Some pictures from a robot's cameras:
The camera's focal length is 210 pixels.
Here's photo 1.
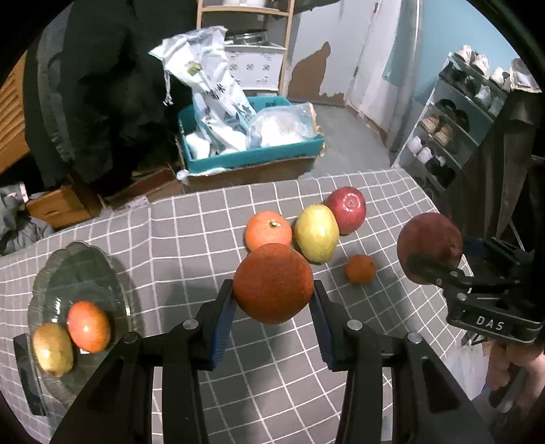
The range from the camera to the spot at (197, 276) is 25cm.
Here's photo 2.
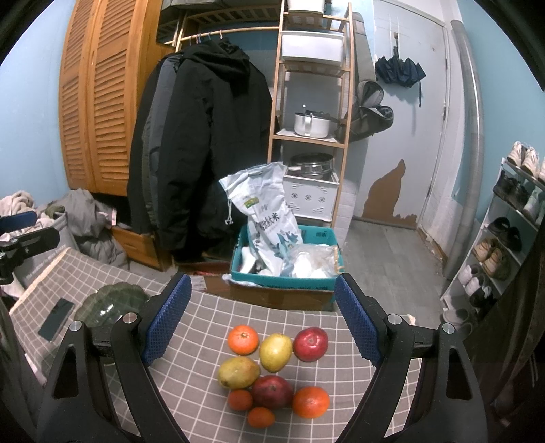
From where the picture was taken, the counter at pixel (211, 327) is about 41cm away.
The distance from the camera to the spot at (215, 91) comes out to 58cm.
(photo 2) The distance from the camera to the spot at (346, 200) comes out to 112cm.
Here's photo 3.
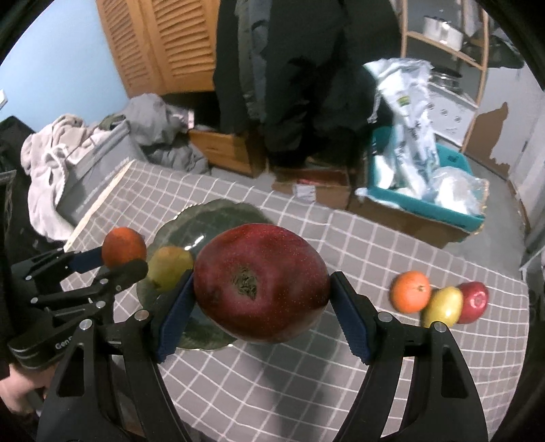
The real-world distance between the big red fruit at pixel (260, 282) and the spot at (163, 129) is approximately 83cm.
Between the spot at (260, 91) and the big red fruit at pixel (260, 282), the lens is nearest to the big red fruit at pixel (260, 282).
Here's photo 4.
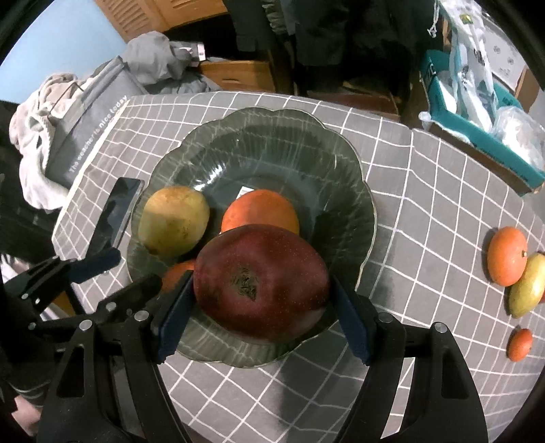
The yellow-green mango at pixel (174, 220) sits 18cm from the camera.
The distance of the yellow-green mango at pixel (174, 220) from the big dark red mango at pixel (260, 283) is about 13cm.
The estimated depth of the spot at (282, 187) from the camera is 21cm.
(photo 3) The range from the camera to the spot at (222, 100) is 56cm.
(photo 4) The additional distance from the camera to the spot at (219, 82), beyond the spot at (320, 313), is 62cm.
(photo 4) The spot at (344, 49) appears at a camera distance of 32cm.
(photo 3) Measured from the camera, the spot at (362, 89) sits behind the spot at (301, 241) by 29cm.
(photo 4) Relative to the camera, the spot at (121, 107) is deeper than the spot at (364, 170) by 18cm.
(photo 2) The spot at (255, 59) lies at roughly 85cm from the camera.
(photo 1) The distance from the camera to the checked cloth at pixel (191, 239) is 28cm.
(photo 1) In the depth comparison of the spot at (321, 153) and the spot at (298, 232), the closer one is the spot at (298, 232).
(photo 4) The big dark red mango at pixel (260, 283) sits 8cm from the camera.
